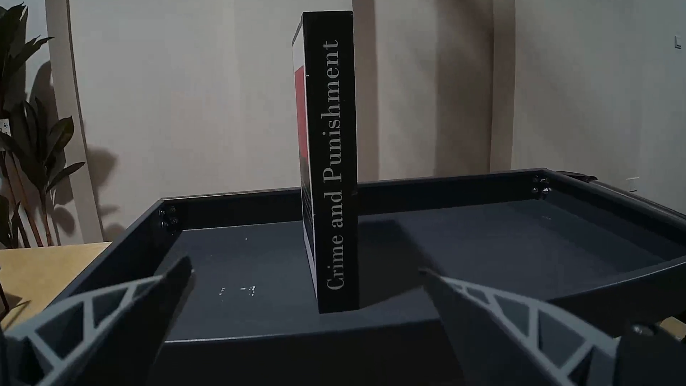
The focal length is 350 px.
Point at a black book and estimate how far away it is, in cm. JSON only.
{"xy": [322, 45], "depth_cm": 27.2}
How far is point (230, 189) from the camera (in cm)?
174.7
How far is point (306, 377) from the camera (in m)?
0.230
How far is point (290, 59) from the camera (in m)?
1.455
